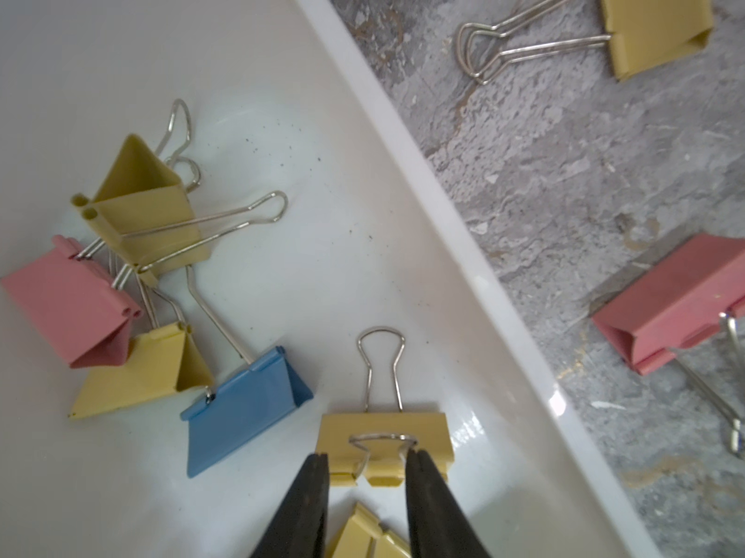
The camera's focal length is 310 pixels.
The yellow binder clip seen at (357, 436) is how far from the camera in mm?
120 mm.
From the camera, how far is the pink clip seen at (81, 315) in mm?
112 mm.
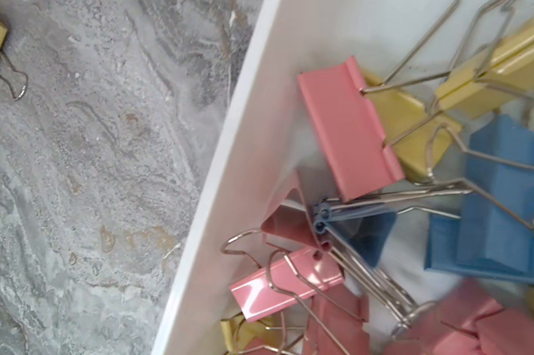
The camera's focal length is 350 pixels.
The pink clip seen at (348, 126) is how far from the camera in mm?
138 mm.
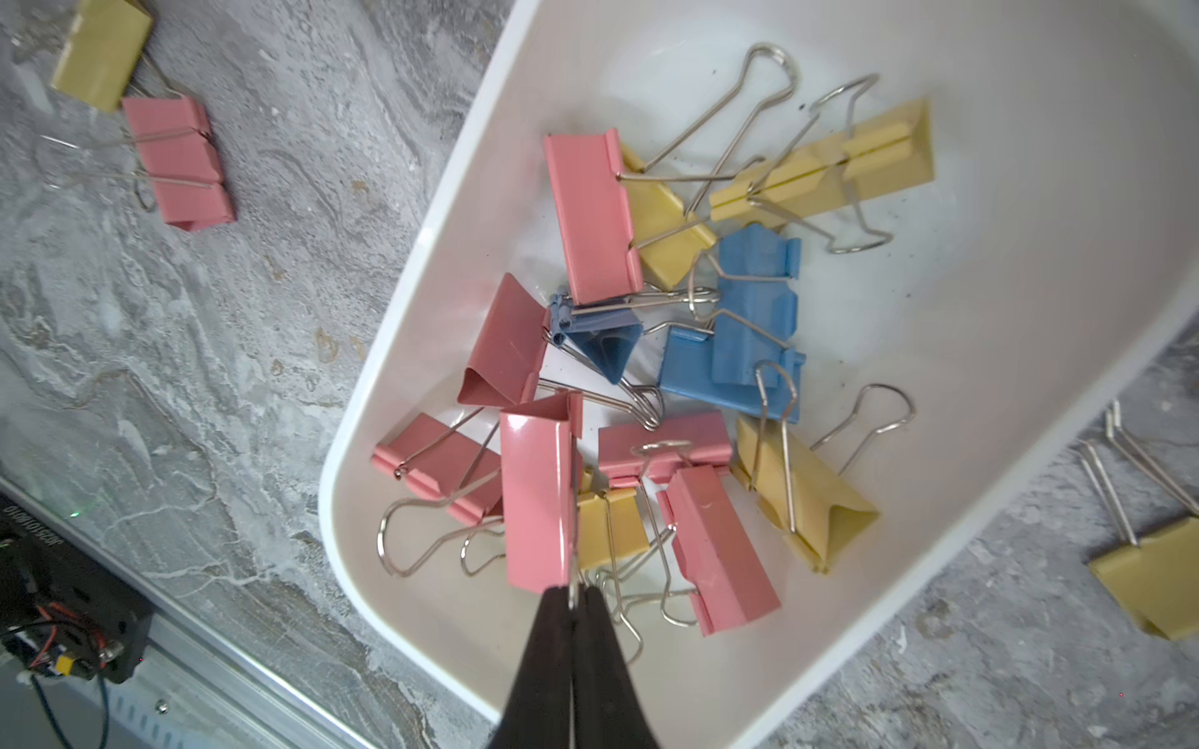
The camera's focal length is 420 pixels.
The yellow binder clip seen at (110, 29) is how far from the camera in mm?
181 mm.
